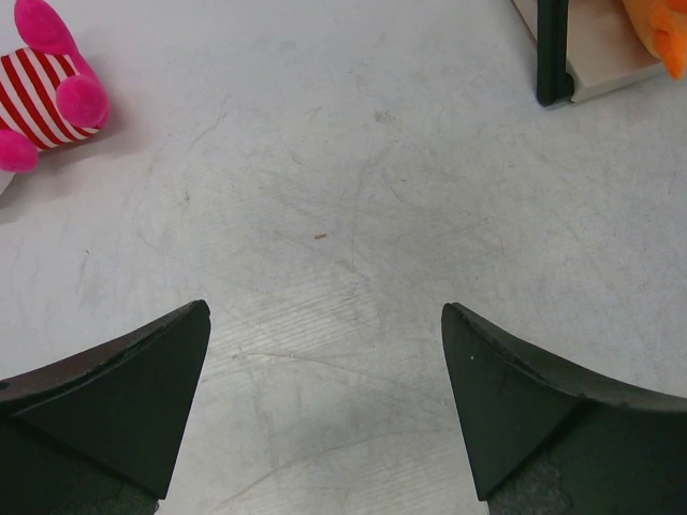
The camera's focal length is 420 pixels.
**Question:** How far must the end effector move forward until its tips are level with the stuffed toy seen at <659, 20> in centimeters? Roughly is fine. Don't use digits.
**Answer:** Twenty-eight centimetres.

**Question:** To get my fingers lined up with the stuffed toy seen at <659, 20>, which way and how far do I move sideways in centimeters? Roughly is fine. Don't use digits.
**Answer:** Twenty-five centimetres right.

